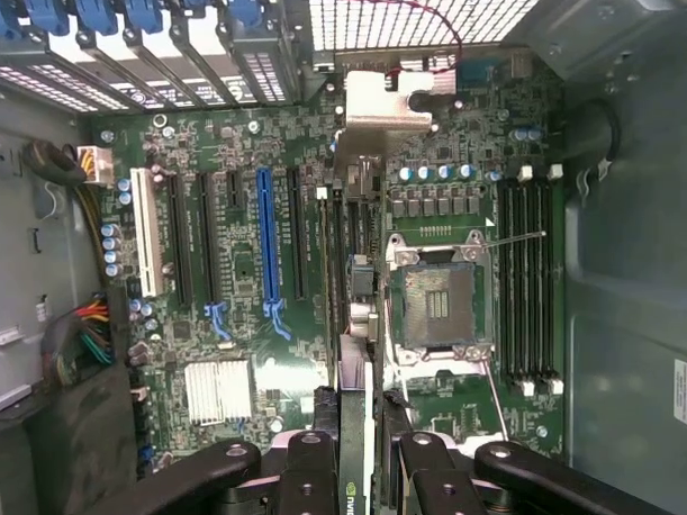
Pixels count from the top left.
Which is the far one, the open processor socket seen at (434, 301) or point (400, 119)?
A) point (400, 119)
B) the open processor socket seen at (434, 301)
B
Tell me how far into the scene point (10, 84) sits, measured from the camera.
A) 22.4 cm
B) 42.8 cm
A
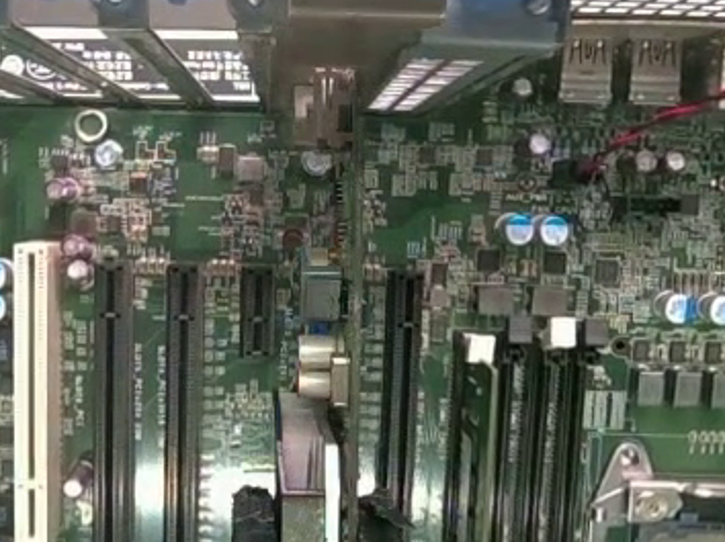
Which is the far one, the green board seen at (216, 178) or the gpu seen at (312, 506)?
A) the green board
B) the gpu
A
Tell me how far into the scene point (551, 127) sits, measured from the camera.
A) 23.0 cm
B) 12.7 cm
A
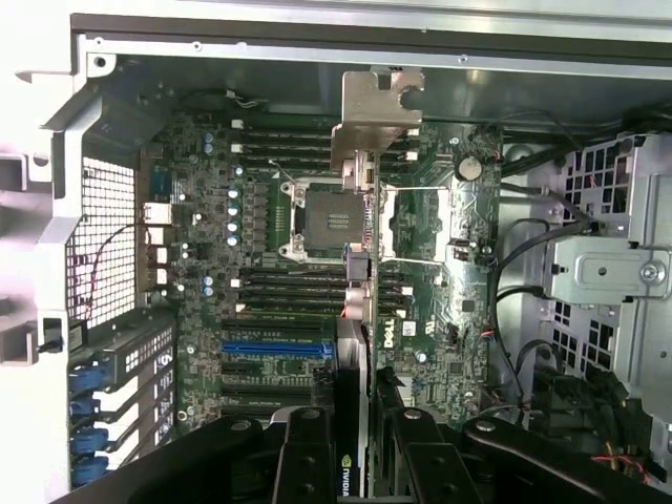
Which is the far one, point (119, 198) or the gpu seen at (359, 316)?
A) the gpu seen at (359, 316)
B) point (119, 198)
B
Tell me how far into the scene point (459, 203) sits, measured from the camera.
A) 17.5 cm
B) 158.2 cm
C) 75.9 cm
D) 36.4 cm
D
